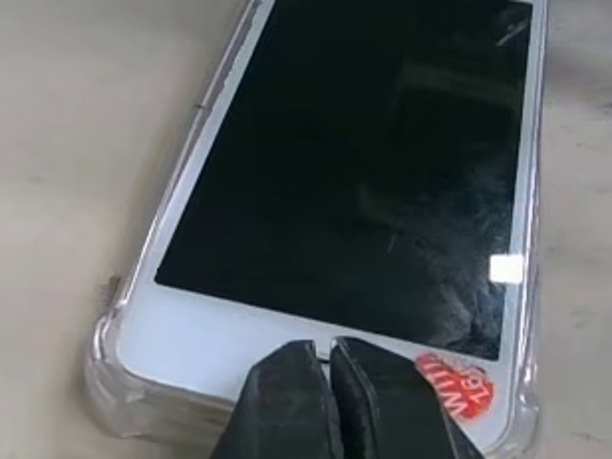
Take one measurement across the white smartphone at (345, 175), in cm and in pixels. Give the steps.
Real size ≈ 5.8 cm
Edge pixels: (191, 146), (534, 212)
Apparent size = √((534 - 191)² + (212 - 146)²) = 349 px
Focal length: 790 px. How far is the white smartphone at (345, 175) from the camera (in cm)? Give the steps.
Depth = focal length × real size / apparent size = 790 × 5.8 / 349 = 13.1 cm
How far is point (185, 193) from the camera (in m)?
0.13
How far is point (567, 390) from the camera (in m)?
0.12
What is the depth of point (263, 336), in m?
0.11
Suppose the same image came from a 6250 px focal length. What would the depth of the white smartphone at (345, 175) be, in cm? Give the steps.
Depth = focal length × real size / apparent size = 6250 × 5.8 / 349 = 103.9 cm
